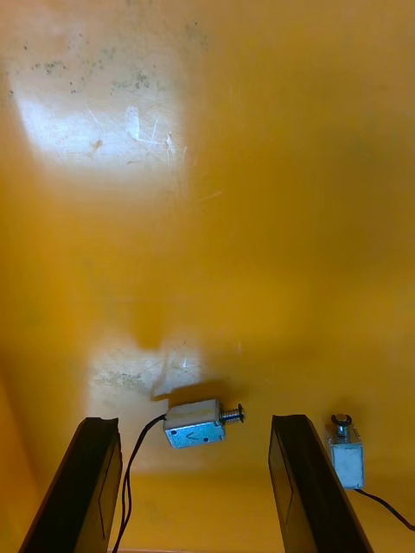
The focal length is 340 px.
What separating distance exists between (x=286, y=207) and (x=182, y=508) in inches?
5.47

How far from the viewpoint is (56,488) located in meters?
0.078

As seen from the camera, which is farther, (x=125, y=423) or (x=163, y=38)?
(x=125, y=423)

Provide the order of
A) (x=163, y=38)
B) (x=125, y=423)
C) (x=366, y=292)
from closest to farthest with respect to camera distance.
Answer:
(x=163, y=38) → (x=366, y=292) → (x=125, y=423)

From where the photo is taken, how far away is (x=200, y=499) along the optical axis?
148 millimetres

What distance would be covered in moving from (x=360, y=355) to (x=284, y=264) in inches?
1.74

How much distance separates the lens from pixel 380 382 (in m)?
0.121

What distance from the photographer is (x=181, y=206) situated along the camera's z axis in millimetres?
103

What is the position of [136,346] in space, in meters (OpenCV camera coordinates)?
(-0.023, 0.028, 0.122)

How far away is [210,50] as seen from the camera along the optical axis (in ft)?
0.292

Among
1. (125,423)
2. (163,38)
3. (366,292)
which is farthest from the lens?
(125,423)

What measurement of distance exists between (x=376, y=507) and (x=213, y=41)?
184mm

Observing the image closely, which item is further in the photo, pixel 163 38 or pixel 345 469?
pixel 345 469

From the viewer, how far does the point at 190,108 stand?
94 millimetres

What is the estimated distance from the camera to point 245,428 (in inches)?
5.20

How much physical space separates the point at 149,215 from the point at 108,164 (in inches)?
0.75

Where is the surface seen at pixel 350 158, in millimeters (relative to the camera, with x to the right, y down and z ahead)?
(43, -31, 96)

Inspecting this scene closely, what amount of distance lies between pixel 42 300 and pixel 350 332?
4.19 inches

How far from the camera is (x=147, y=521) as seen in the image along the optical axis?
0.155m

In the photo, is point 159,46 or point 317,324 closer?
point 159,46

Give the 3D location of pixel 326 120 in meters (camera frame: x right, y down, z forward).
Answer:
(0.035, -0.041, 0.093)

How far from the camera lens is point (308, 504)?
74 mm

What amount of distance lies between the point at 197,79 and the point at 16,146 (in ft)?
0.186
